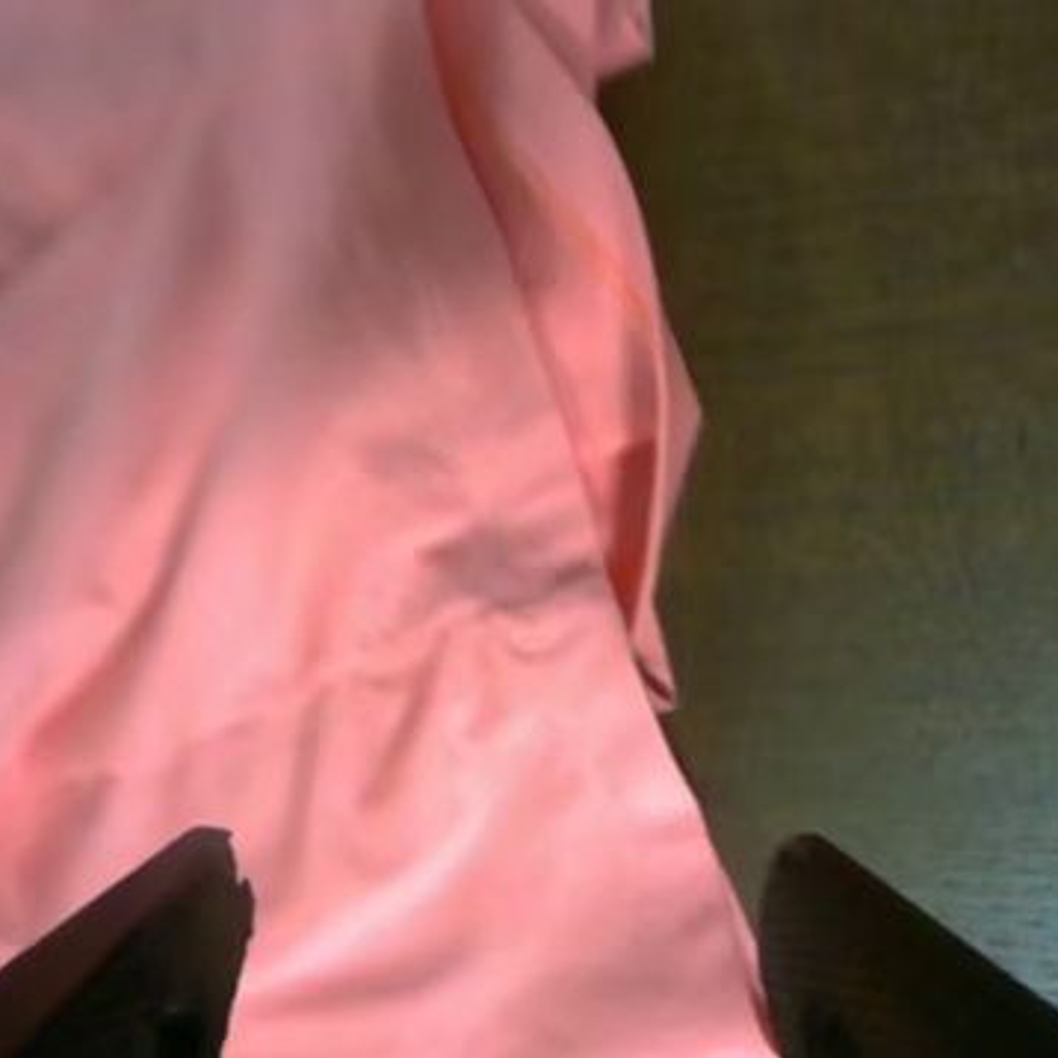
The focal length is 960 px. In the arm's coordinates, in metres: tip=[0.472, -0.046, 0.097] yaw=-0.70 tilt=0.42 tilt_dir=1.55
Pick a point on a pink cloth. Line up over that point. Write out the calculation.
Pink cloth: pixel (229, 580)
Spot straight below the gripper: (641, 651)
Gap right in the picture ≈ -0.094 m
Gap up in the picture ≈ 0.010 m
Picture right, in the arm's axes = (cos(yaw), sin(yaw)) = (cos(-0.70), sin(-0.70)) = (0.765, -0.644)
Picture up, in the arm's axes = (-sin(yaw), cos(yaw)) = (0.644, 0.765)
Move = gap right · picture right + gap up · picture up = -0.094 · (0.765, -0.644) + 0.010 · (0.644, 0.765) = (-0.065, 0.068) m
Goal = tip + move = (0.472, -0.046) + (-0.065, 0.068) = (0.407, 0.022) m
Length of the move = √((-0.065)² + 0.068²) = 0.094 m
Lined up already (within 0.02 m)? 0.094 ≥ 0.02, so no
